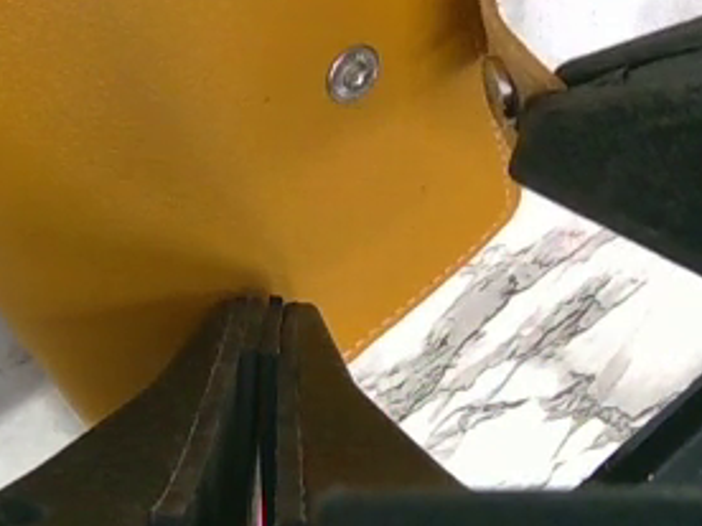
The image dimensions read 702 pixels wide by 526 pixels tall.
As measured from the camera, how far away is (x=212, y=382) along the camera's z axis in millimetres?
106

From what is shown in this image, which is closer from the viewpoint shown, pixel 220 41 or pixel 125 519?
pixel 125 519

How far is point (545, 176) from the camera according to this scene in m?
0.13

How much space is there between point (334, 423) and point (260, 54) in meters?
0.05

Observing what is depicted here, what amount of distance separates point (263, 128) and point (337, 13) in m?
0.02

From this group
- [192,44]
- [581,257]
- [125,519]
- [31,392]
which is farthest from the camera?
[581,257]

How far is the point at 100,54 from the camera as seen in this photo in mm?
114

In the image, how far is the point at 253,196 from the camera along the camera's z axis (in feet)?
0.46

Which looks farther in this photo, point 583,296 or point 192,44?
point 583,296

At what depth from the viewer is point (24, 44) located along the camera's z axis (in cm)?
10.8

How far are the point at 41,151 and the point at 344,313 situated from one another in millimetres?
62

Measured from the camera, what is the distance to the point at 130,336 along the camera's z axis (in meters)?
0.14

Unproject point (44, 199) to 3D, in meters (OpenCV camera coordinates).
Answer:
(-0.037, -0.008, 0.120)

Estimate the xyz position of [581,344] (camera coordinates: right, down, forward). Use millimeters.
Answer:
(56, 20, 248)

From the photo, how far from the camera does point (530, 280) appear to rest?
22.3cm

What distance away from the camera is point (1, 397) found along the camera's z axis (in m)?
0.15

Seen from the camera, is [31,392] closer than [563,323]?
Yes

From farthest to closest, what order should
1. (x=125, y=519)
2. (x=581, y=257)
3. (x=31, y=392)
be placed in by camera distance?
(x=581, y=257), (x=31, y=392), (x=125, y=519)

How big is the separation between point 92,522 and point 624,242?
19.2 cm

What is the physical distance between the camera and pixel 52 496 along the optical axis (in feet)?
0.25

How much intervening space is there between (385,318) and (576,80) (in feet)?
0.20

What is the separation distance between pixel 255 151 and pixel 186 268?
0.02 m

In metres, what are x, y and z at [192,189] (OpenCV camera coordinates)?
(-0.021, -0.010, 0.132)
